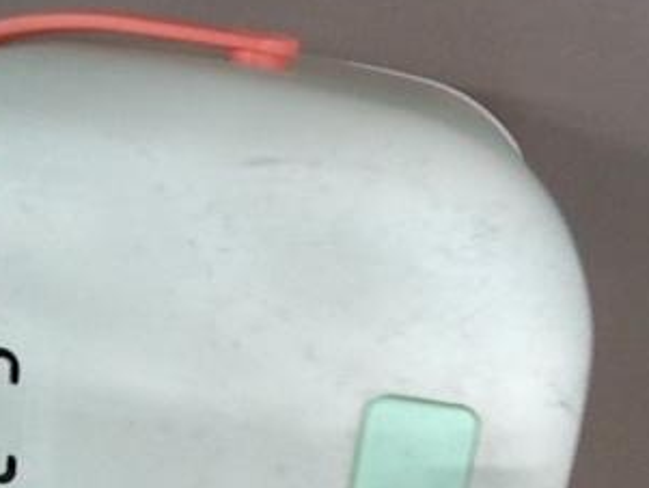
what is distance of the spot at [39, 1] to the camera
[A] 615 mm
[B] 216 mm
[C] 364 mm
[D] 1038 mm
C

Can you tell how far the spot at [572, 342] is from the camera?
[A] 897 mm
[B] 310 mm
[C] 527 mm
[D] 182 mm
D

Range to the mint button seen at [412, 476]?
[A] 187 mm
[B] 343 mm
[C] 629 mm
A

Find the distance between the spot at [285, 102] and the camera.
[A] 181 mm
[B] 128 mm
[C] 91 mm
A

